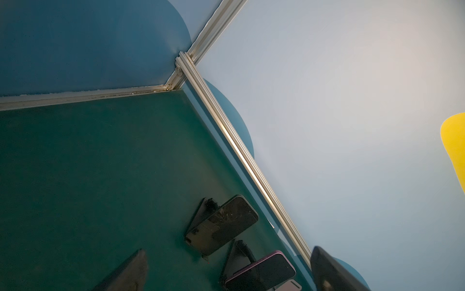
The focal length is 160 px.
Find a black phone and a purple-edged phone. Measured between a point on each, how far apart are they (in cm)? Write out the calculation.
Black phone: pixel (235, 216), depth ~ 31.8 cm
Purple-edged phone: pixel (272, 270), depth ~ 33.3 cm
Gap in the image plane ~ 13.2 cm
Depth gap = 33.3 - 31.8 = 1.5 cm
Distance = sqrt(gap in the image plane**2 + depth gap**2) = sqrt(13.2**2 + 1.5**2) = 13.3 cm
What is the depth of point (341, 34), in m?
0.36
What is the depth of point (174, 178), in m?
0.39
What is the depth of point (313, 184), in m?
0.51
